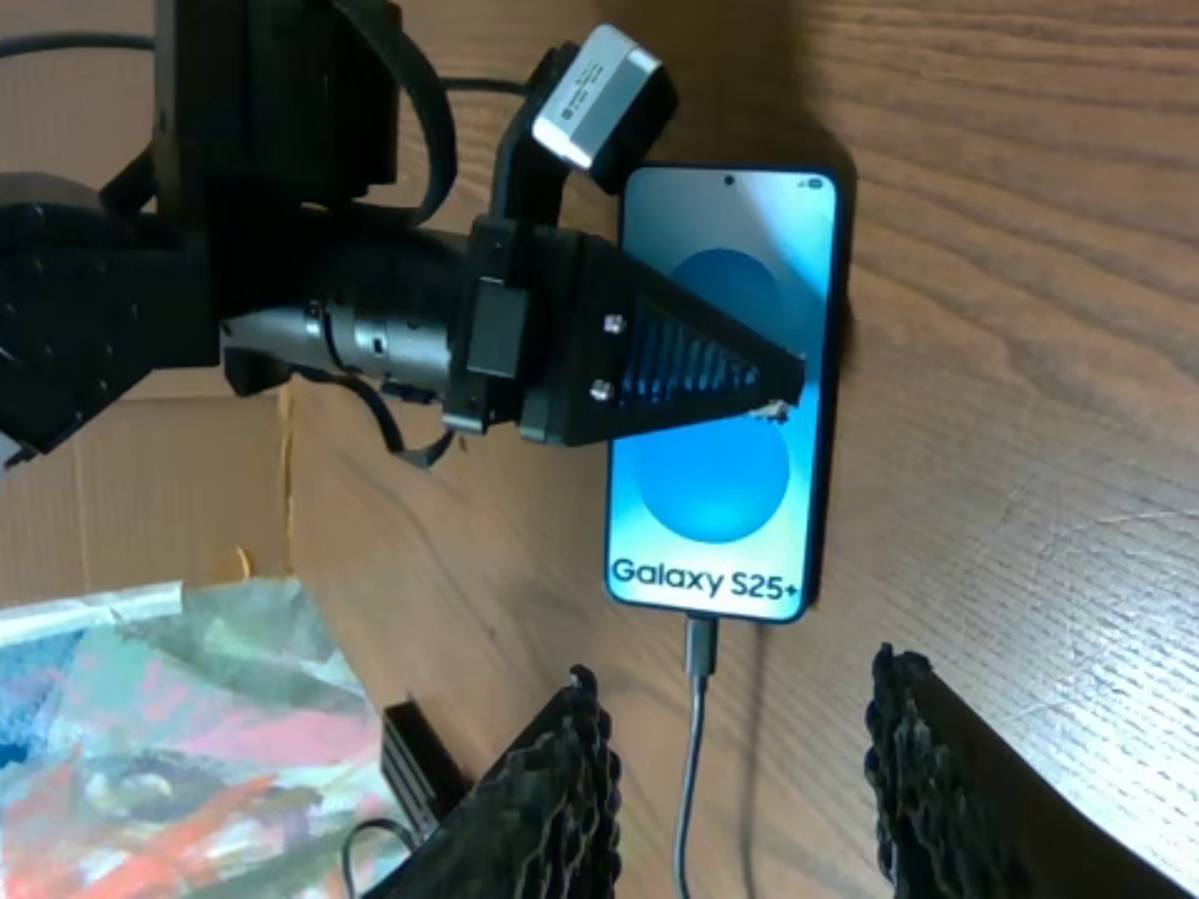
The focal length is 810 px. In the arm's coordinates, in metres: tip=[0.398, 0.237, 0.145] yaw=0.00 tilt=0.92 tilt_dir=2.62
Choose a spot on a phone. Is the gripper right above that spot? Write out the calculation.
Phone: pixel (735, 228)
Where the gripper would land: (1193, 584)
Error right in the image ≈ -0.134 m
Error up in the image ≈ 0.106 m
Image right, in the arm's axes = (cos(yaw), sin(yaw)) = (cos(0.00), sin(0.00)) = (1.000, 0.000)
Image up, in the arm's axes = (-sin(yaw), cos(yaw)) = (0.000, 1.000)
Move = error right * image right + error up * image up = -0.134 * (1.000, 0.000) + 0.106 * (0.000, 1.000) = (-0.134, 0.106) m
Goal = tip + move = (0.398, 0.237) + (-0.134, 0.106) = (0.264, 0.343) m
Length of the move = sqrt((-0.134)^2 + 0.106^2) = 0.171 m
Lined up (within 0.02 m)? 0.171 >= 0.02, so no
